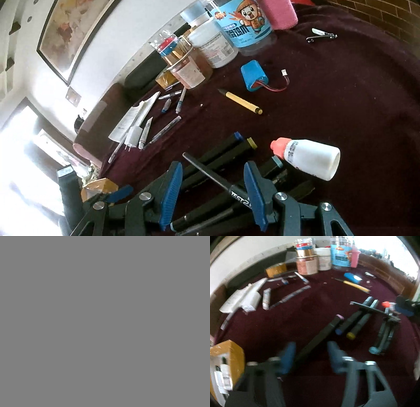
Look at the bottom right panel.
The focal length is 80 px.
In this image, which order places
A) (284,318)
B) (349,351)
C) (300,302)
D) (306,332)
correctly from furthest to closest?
(300,302)
(284,318)
(306,332)
(349,351)

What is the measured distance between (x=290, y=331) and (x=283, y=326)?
0.019m

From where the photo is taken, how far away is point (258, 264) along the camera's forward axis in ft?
2.713

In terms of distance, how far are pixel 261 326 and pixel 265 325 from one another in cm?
1.3

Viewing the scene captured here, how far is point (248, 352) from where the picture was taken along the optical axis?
0.399 feet

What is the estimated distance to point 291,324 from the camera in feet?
0.499

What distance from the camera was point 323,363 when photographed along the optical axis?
4.22 inches

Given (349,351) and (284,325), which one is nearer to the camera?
(349,351)

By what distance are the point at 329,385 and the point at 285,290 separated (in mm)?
251

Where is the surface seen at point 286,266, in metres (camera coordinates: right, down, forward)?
(-0.140, -0.326, 0.374)

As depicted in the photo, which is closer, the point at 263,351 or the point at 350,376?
the point at 350,376

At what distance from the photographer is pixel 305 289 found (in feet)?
0.709

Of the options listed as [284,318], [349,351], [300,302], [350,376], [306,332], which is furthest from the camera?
[300,302]

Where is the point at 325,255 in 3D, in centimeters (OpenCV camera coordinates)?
(5.9, -27.5, 24.3)

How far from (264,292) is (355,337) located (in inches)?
11.25

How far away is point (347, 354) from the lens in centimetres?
11.0

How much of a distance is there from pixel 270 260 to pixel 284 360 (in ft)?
4.648

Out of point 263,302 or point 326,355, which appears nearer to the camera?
point 326,355

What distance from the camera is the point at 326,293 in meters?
0.199

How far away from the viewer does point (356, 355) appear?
10.7cm

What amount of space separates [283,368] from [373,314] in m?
0.202

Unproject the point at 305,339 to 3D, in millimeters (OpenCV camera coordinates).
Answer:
(-10, 29, 132)

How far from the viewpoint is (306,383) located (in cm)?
9.1
